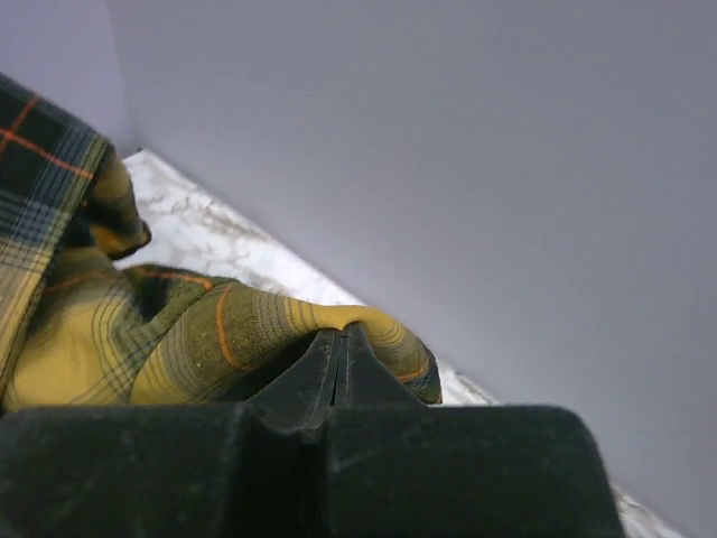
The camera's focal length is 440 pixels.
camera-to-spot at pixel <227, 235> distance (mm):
738
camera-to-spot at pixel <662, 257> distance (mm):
417
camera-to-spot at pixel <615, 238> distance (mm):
432
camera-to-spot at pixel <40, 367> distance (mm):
176
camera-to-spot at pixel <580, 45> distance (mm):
364
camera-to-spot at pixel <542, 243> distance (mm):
481
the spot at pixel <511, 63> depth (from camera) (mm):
401
